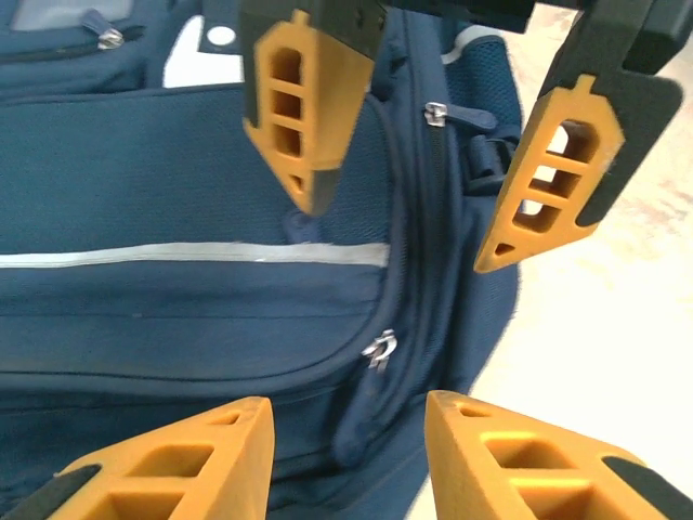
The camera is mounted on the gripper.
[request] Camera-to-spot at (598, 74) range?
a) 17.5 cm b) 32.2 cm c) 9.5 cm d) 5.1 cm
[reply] c) 9.5 cm
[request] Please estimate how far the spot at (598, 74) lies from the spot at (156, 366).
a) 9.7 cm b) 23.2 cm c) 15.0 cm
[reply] c) 15.0 cm
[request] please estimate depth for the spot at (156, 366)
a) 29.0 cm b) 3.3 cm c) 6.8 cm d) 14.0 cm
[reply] d) 14.0 cm
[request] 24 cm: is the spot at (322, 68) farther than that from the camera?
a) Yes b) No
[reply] b) No
